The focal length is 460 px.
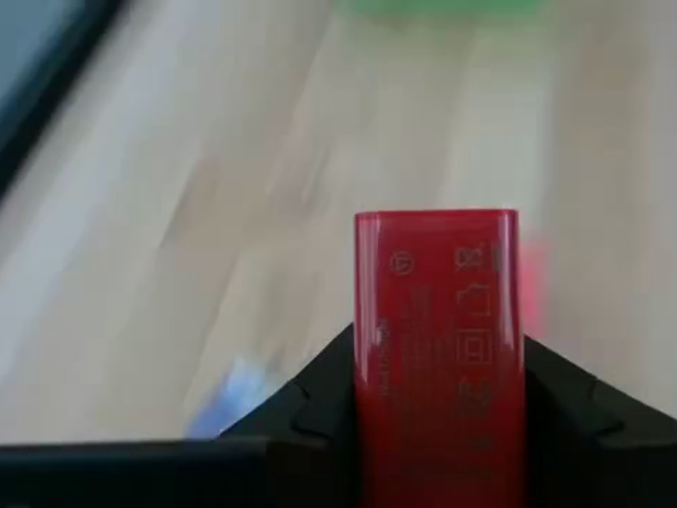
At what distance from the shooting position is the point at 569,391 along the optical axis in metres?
0.066

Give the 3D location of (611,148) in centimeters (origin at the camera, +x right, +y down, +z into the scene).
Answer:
(14.4, -5.6, 22.8)

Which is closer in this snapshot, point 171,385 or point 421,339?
point 421,339

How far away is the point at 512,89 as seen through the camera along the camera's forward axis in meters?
0.259

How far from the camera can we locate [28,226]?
284 millimetres

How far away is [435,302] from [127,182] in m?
0.260

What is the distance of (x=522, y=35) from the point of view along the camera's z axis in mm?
277

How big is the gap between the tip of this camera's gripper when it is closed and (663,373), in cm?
13.7

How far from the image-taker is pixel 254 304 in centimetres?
23.1

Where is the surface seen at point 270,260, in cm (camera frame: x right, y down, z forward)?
(-3.5, 0.3, 24.1)

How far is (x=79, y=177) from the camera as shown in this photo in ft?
0.967

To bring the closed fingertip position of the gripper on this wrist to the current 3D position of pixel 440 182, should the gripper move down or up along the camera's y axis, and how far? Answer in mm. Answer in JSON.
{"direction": "up", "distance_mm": 58}

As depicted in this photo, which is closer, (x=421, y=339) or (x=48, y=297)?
(x=421, y=339)

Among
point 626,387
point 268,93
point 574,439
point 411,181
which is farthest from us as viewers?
point 268,93

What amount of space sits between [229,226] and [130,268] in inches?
2.25

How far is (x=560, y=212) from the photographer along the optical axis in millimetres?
219

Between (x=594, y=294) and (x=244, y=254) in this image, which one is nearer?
(x=594, y=294)

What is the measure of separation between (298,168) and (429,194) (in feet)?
0.252

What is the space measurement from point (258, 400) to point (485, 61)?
0.232 m

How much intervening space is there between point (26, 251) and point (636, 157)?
340 millimetres

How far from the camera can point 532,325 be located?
0.648 ft

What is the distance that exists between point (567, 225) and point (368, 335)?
0.587 feet

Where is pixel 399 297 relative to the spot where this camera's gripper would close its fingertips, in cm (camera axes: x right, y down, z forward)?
(-1.1, -1.3, -3.4)

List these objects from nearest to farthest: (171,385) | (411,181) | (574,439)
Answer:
(574,439)
(171,385)
(411,181)

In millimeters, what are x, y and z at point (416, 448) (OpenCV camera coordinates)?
(12, 31, 71)

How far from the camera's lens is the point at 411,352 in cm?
7.2

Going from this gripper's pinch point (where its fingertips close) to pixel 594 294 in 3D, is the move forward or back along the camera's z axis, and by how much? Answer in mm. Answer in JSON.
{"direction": "forward", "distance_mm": 90}
